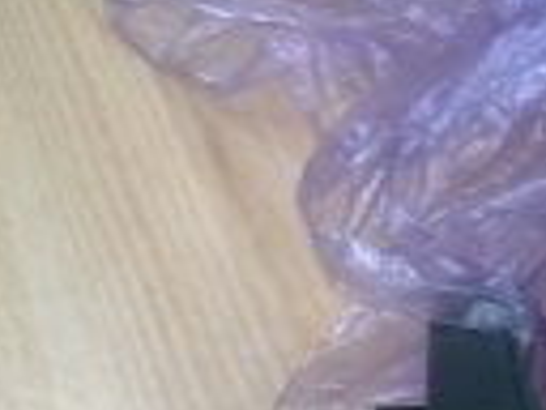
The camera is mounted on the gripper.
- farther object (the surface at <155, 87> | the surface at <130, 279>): the surface at <155, 87>
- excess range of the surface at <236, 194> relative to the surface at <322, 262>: 23 millimeters
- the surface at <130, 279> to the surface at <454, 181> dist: 53 millimeters
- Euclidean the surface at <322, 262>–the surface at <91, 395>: 38 millimeters
